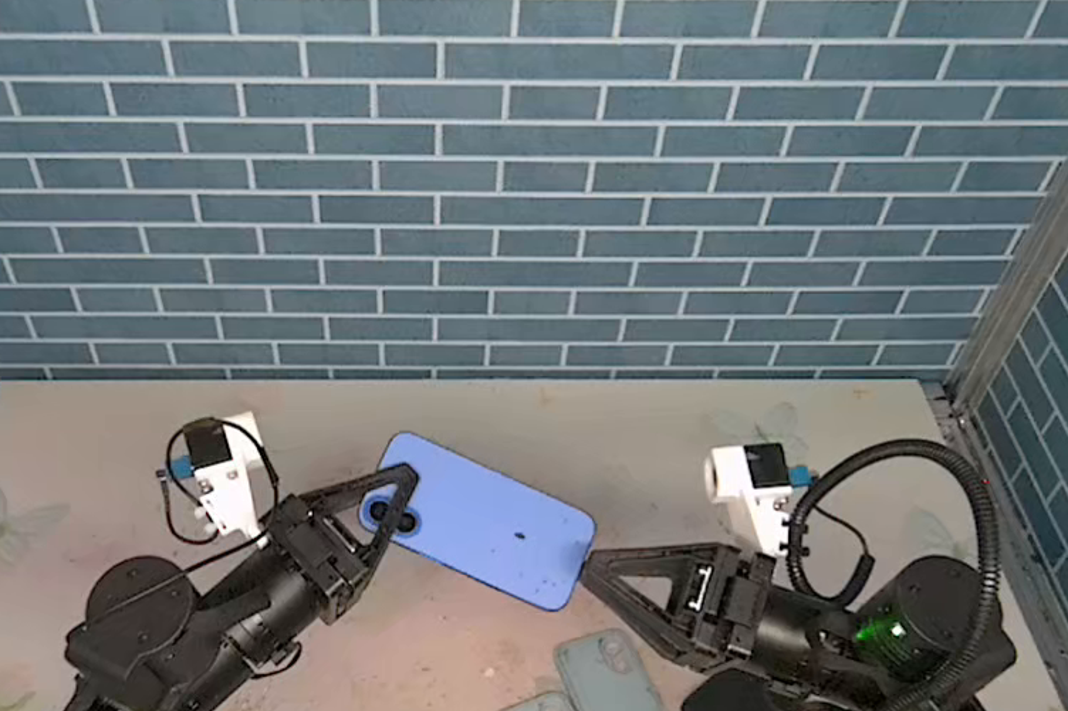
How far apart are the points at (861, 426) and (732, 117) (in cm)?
42.2
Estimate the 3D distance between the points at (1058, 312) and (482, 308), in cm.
61.0
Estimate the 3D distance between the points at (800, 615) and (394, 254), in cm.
65.1
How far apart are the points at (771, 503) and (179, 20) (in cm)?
66.6
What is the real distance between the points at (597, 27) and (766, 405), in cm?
50.2
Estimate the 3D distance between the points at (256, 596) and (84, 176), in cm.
62.3
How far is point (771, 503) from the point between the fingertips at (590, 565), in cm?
12.5
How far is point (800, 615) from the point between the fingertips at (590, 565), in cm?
12.8
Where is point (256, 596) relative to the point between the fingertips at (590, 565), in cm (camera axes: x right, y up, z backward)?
-20.4, -1.5, 4.0
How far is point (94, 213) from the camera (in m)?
1.087
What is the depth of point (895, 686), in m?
0.577
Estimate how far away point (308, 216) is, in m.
1.091
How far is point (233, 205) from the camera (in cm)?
107.7
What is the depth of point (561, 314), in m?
1.189
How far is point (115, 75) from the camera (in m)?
0.972
